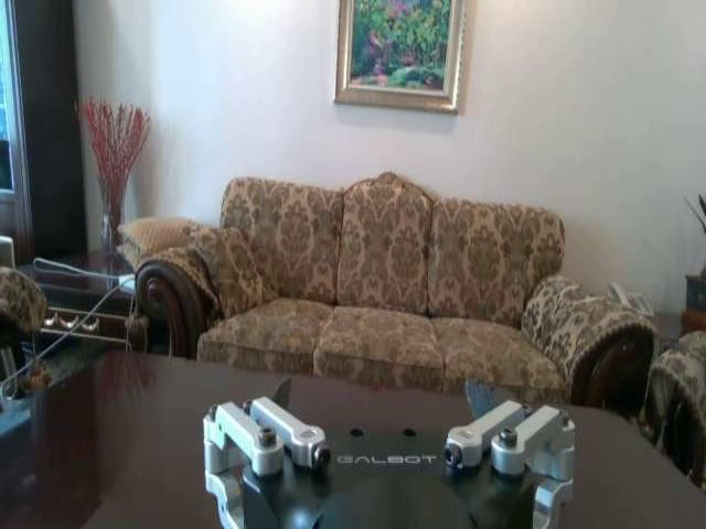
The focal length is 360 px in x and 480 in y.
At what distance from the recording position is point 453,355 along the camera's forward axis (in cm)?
160.5

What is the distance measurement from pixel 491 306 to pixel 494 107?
3.229ft

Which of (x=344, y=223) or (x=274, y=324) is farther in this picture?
(x=344, y=223)

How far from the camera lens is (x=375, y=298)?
2127mm

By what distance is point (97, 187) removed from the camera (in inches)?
102.26

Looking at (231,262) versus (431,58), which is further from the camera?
(431,58)

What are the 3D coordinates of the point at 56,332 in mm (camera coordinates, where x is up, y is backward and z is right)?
(-246, -1850, -1548)

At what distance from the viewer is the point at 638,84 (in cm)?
220.4

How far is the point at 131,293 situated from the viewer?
70.53 inches

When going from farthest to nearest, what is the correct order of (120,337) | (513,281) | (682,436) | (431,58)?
1. (431,58)
2. (513,281)
3. (120,337)
4. (682,436)

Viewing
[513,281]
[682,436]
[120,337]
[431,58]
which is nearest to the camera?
[682,436]

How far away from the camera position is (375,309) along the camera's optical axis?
2.06 m

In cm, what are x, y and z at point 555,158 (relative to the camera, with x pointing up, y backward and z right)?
(53.9, -230.2, 129.3)

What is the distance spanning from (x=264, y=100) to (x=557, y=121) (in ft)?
6.31

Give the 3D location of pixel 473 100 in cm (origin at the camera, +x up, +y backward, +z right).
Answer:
(81.8, -231.3, 76.6)

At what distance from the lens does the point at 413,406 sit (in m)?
1.11

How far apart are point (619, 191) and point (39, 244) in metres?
3.73

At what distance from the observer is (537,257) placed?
6.720 feet

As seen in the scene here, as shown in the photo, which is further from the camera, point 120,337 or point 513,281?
point 513,281

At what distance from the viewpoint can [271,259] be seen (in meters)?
2.17

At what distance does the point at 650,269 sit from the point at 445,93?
5.233 feet

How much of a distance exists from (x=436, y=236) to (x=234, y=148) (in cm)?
144.8

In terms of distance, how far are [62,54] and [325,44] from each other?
1.76 meters
